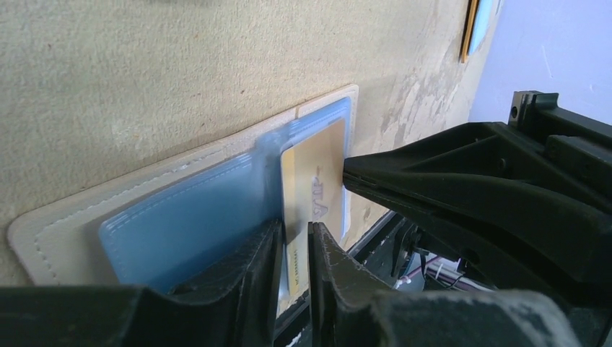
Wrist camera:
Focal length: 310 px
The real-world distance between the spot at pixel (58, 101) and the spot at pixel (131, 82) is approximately 1.7 cm.
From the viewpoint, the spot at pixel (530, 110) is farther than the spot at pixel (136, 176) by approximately 6.0 cm.
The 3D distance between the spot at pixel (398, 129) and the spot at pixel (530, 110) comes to 12.9 cm.
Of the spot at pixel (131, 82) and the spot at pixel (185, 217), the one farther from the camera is the spot at pixel (185, 217).
